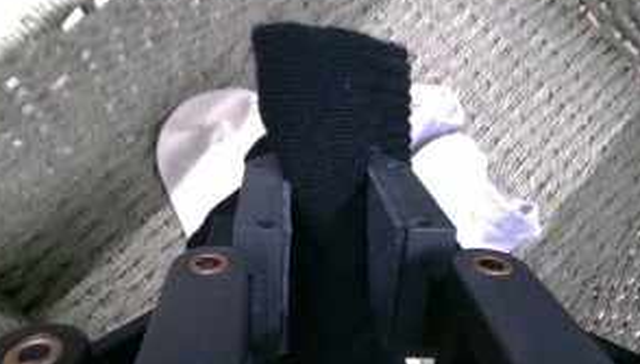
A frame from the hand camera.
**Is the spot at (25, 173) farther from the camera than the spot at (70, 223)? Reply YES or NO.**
NO

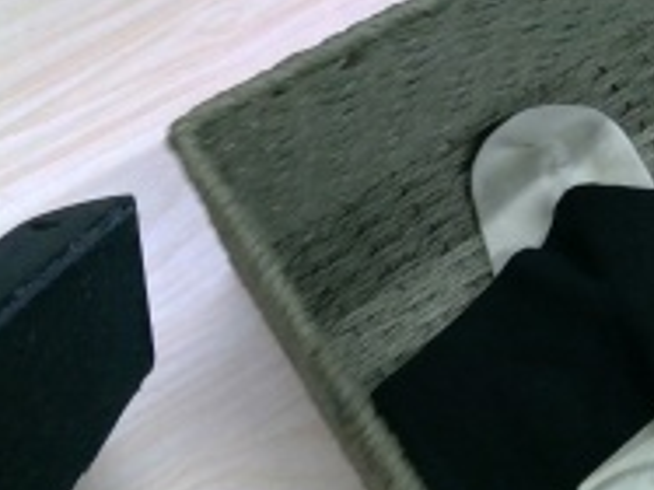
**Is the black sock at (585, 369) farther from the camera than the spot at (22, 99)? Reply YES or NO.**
NO

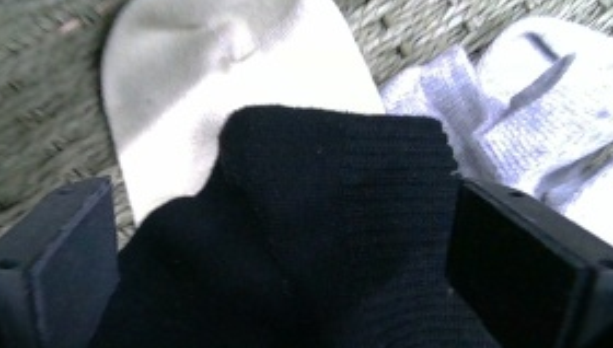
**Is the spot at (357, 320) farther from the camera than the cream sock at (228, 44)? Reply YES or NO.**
NO

